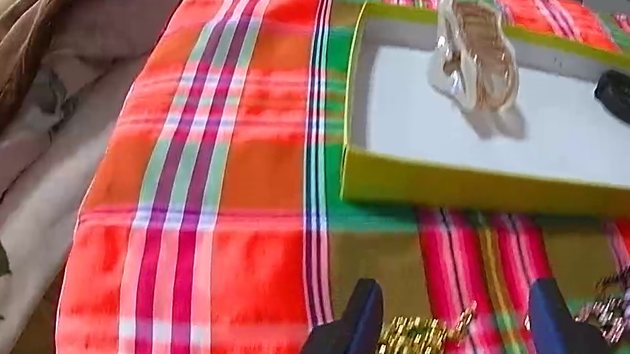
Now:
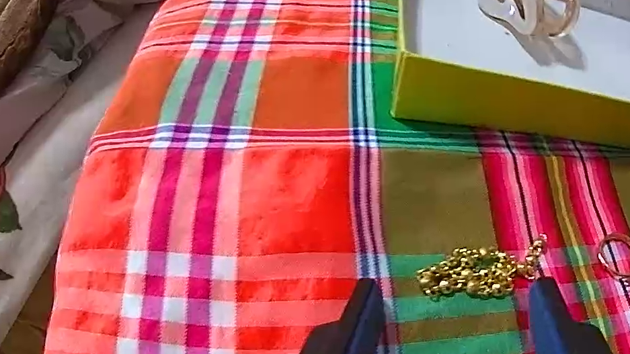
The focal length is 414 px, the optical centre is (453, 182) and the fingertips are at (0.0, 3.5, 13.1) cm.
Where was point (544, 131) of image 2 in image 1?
[480, 207]
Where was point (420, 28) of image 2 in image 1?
[370, 106]
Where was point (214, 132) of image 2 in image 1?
[186, 213]
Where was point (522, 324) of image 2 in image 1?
out of view
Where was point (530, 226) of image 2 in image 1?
[461, 297]
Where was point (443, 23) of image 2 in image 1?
[392, 99]
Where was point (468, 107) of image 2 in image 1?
[408, 191]
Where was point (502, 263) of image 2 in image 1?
[435, 330]
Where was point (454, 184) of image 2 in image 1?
[394, 261]
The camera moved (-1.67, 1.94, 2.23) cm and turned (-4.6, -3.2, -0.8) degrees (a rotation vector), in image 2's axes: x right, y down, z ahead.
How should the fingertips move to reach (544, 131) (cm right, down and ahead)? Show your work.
In image 1: (480, 207)
Lens distortion: small
Corrected for the turn = (480, 207) rotated by (4.6, 3.2, 0.8) degrees = (503, 174)
Disparity in y = 174 - 131 = 43 px
Pixels from centre = 174 - 182 = -8 px
Depth = (focal length * move down - pixels from centre * move ahead) / disparity = (414 * 1.94 - (-8) * 2.23) / 43 = (803.16 - (-17.84)) / 43 = 821 / 43 = 19.1 cm
Right of the camera = (x - centre x) * depth / focal length = (544 - 453) * 19.1 / 414 = 4.2 cm
Down from the camera = (y - centre y) * depth / focal length = (131 - 182) * 19.1 / 414 = -2.4 cm
Offset = (right, down, depth) - fingertips = (4.2, -2.4, 19.1) - (0.0, 3.5, 13.1) = (4.2, -5.9, 6.0) cm
Between the fingers? no
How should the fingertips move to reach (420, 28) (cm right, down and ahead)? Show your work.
In image 1: (370, 106)
Lens distortion: too large to triangulate
Depth ≈ 21.5 cm
Right of the camera ≈ -1.8 cm
Down from the camera ≈ -8.4 cm
Offset = (right, down, depth) - fingertips = (-1.8, -8.4, 21.5) - (0.0, 3.5, 13.1) = (-1.8, -11.9, 8.4) cm
Between the fingers? no
